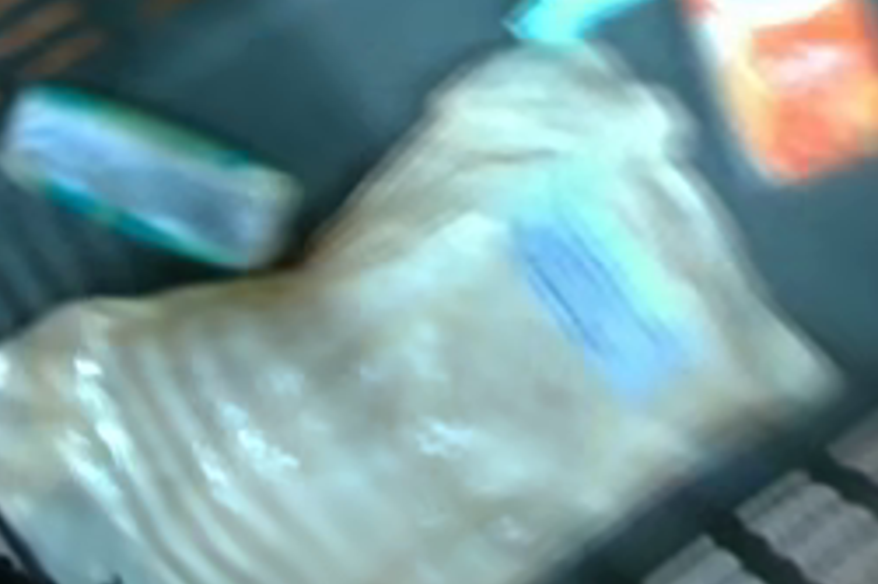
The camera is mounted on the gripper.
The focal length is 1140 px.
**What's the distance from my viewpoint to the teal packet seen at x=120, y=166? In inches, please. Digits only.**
12.0

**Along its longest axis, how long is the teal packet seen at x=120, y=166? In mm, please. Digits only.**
80

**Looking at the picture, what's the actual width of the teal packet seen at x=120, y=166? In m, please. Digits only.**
0.031

